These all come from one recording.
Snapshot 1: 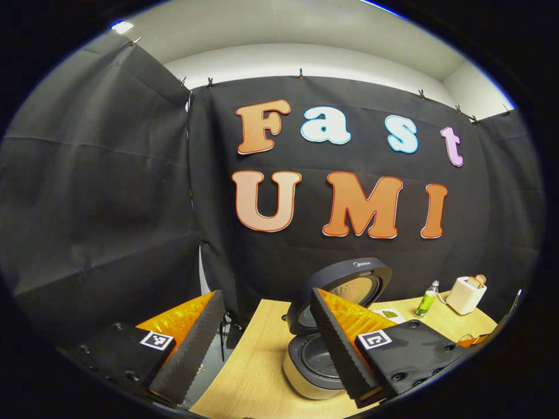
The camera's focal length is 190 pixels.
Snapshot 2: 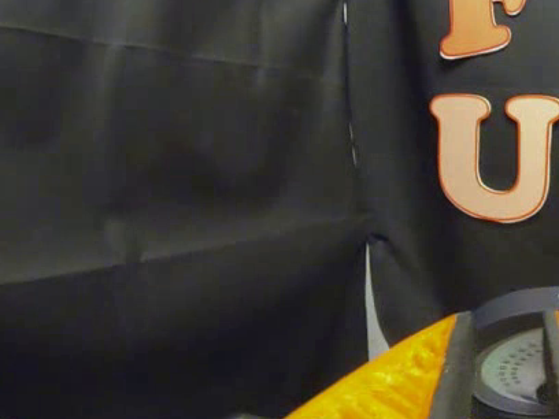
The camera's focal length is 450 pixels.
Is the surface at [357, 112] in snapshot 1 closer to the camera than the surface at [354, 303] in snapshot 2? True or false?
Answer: true
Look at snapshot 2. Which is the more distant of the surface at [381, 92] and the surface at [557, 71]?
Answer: the surface at [381, 92]
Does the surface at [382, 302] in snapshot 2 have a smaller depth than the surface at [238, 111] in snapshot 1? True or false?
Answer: false
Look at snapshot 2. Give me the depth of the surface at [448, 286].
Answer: about 103.6cm
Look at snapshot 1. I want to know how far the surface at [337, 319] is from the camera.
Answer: about 9.6cm
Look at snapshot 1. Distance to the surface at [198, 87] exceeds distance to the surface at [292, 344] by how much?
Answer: about 52.6cm
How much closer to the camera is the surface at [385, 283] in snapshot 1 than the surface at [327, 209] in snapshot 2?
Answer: 72.7cm
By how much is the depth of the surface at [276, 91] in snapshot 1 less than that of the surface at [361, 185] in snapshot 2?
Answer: 34.1cm
